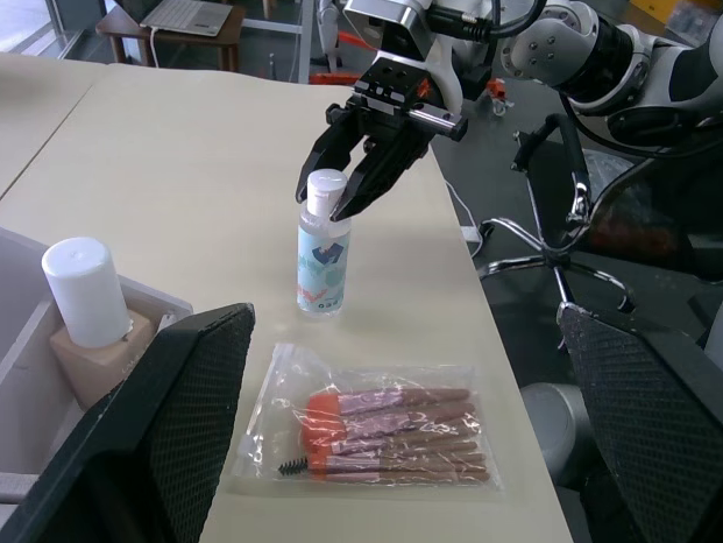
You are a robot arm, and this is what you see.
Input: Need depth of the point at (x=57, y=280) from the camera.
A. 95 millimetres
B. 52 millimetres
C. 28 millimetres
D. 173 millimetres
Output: D
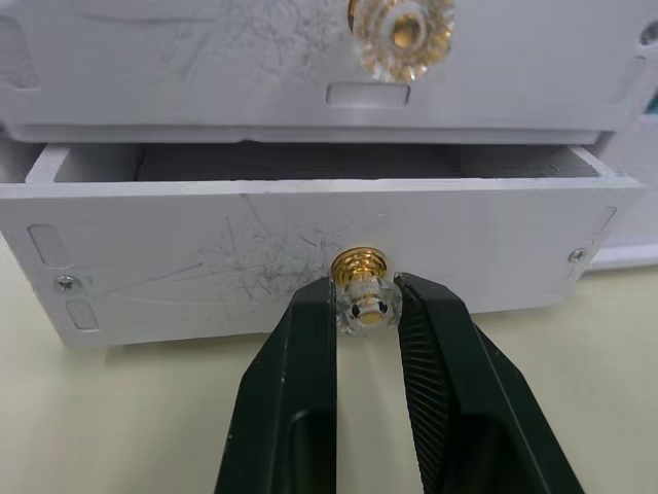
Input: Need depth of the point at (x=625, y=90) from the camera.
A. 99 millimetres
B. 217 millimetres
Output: A
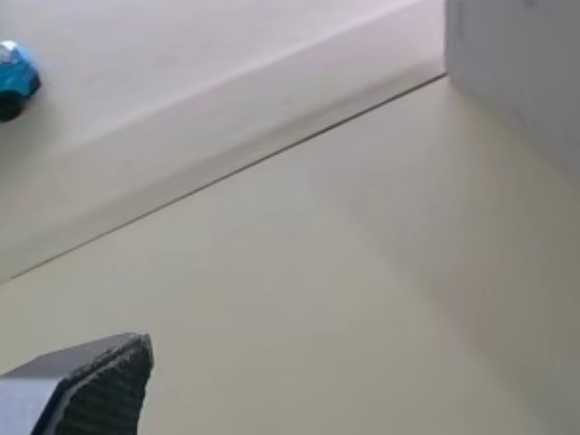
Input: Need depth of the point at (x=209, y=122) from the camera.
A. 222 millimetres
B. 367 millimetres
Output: B
